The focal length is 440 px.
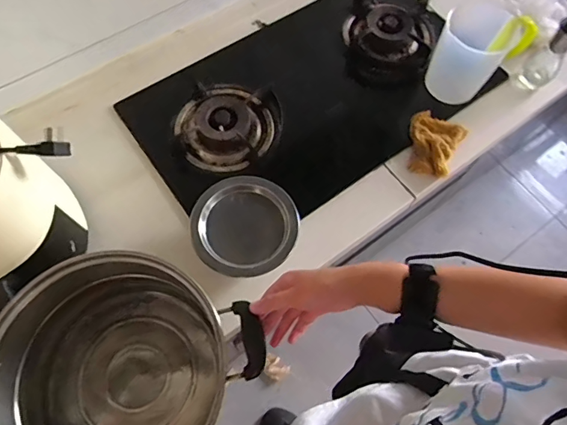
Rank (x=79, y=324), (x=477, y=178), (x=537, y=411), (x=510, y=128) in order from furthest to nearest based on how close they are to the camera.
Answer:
(x=477, y=178)
(x=510, y=128)
(x=79, y=324)
(x=537, y=411)

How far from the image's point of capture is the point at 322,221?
2.666ft

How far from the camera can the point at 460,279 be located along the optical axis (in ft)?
1.49

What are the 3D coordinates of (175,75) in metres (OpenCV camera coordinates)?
(-0.223, -0.282, 0.902)

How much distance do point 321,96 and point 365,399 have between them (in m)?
0.56

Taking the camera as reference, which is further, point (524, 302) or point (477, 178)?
point (477, 178)

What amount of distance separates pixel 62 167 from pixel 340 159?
513mm

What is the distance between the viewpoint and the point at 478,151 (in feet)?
3.05

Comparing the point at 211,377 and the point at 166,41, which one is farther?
the point at 166,41

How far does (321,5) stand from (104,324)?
753mm

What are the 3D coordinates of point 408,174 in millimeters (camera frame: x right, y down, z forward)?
(228, -71, 809)

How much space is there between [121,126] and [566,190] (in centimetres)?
173.1

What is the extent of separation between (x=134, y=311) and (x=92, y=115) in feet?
1.25

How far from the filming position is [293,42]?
0.88 m

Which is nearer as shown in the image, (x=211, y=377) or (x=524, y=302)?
(x=524, y=302)

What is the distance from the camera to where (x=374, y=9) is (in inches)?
35.44

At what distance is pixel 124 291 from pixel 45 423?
0.651 ft

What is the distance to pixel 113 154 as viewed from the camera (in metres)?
0.81

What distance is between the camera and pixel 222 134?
0.80 meters

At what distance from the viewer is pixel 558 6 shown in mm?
861

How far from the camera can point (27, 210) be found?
0.59 meters

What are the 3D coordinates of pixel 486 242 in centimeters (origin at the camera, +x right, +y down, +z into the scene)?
(67.9, 10.0, 148.9)

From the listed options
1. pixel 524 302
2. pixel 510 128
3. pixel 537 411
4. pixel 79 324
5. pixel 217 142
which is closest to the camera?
pixel 537 411
